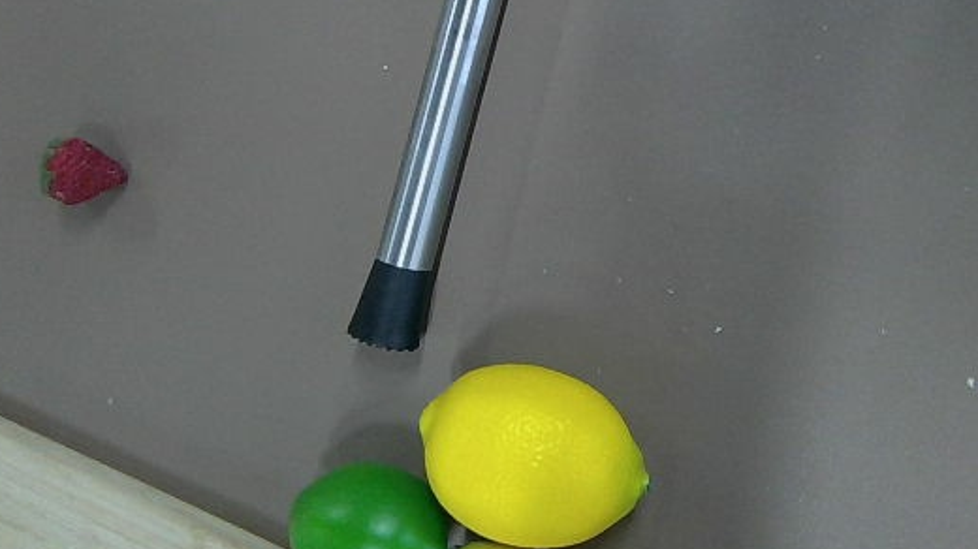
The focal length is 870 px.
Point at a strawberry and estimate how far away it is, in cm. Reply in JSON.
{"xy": [78, 172], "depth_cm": 41.5}
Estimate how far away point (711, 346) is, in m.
0.362
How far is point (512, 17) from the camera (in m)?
0.390
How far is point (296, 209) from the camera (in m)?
0.411
